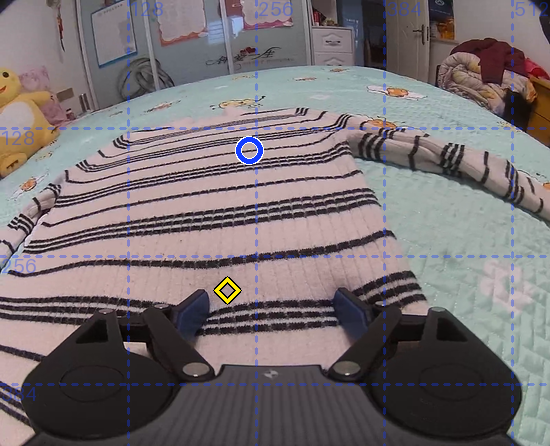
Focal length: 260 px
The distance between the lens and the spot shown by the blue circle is 0.292 m.
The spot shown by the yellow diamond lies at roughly 0.140 m from the camera.
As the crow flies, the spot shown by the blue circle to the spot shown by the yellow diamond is 0.201 m.
